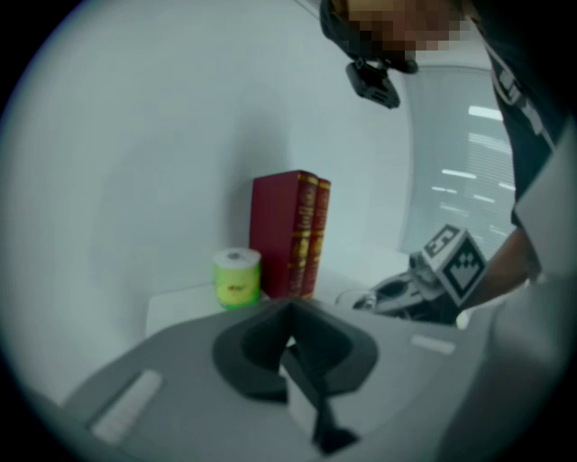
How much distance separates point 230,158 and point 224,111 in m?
0.116

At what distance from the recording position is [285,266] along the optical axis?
244 mm

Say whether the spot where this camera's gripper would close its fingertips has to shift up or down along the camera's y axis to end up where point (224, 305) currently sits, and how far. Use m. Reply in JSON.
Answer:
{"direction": "down", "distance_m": 0.093}

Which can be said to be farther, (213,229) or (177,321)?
(213,229)

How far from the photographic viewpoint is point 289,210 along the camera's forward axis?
0.750 ft

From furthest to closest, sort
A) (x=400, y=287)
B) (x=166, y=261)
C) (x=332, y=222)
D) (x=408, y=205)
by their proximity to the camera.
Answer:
(x=408, y=205) > (x=332, y=222) > (x=166, y=261) > (x=400, y=287)

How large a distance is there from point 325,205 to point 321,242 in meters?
0.080

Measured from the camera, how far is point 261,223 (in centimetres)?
29.6

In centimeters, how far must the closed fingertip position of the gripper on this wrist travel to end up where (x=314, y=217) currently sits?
17.5

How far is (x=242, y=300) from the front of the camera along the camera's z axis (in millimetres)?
238

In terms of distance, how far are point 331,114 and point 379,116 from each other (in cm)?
73.1

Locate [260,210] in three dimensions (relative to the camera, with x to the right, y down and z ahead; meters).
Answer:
(-0.065, -0.046, 0.301)

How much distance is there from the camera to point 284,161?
379 millimetres

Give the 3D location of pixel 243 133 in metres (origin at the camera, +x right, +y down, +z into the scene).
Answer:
(-0.110, -0.239, 0.281)

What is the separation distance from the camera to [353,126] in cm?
59.9

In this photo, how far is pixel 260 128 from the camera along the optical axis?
304 mm

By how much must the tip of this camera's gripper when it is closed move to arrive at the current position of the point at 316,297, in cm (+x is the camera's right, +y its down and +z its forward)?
(6.2, 11.4, 20.9)

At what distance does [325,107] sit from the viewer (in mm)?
437

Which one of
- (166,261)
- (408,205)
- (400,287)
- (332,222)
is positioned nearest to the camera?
(400,287)

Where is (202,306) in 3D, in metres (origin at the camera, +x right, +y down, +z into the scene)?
(-0.180, 0.157, 0.233)

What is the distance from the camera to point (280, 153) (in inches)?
14.36

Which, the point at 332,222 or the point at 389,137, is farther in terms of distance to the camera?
the point at 389,137

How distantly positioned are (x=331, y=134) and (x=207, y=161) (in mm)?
502

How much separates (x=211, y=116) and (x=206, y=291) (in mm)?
399

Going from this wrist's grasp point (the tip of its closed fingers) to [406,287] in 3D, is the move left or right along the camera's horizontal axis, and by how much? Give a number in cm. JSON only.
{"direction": "right", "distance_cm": 16.0}

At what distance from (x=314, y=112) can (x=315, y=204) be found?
0.422 meters

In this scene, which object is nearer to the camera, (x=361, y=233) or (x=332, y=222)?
(x=332, y=222)
